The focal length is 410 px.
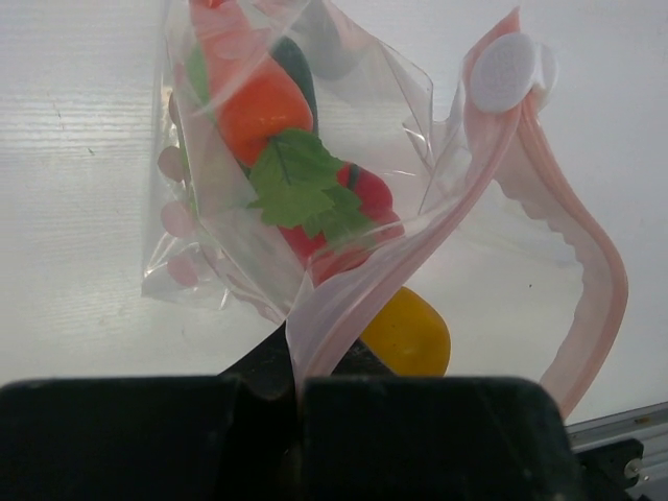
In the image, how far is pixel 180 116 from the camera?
27.9 cm

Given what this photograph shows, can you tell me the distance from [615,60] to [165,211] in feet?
1.379

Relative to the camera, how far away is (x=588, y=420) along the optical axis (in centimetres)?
49.6

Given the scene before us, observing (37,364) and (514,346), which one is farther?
(514,346)

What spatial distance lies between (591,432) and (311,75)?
1.724 feet

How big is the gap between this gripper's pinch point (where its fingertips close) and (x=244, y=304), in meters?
0.206

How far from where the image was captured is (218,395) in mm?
35

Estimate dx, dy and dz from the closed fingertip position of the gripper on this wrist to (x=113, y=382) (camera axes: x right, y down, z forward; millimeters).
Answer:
(-13, -6, -115)

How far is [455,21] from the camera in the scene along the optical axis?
1.080 ft

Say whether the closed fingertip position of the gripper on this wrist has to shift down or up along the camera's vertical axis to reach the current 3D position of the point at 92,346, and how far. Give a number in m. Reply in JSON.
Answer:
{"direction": "down", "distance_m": 0.055}

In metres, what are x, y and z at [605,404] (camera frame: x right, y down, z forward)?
(0.330, 0.182, 0.496)

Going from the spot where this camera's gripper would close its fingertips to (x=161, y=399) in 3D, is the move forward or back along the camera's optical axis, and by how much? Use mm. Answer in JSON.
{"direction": "back", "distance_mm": 116}

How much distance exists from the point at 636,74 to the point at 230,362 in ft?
1.518

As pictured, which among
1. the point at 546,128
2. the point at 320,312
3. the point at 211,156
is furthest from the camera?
the point at 546,128

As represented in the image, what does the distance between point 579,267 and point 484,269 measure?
11.5cm

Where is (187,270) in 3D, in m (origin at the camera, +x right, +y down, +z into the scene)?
(-0.117, 0.011, 0.318)

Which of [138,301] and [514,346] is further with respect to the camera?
[514,346]

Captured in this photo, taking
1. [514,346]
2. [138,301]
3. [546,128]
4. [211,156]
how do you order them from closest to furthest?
[211,156], [138,301], [546,128], [514,346]

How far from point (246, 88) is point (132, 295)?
182 mm

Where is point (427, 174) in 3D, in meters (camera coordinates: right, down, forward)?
(0.075, -0.068, 0.340)

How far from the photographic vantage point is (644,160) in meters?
0.413

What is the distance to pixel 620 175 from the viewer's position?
0.410 metres

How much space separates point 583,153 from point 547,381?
0.246 meters

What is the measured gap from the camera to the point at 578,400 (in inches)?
18.38

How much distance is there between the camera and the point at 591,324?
17.57 inches

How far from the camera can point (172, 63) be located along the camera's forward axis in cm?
27.8

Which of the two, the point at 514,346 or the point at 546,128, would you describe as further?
the point at 514,346
